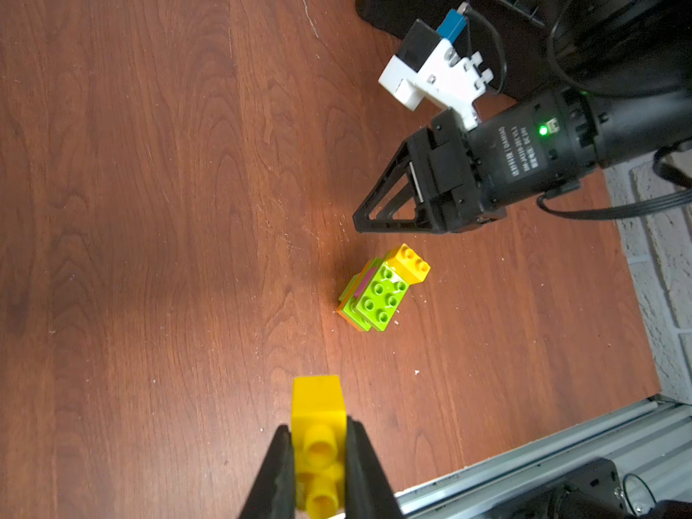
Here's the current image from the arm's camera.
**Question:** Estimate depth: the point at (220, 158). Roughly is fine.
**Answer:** The depth is 30 cm.

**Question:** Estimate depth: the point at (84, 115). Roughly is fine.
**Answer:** The depth is 26 cm.

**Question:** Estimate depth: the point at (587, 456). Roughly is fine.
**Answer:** The depth is 41 cm.

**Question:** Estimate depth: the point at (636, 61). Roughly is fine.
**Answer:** The depth is 18 cm.

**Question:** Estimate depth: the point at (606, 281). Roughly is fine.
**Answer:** The depth is 49 cm.

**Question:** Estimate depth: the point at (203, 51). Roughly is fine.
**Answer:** The depth is 31 cm.

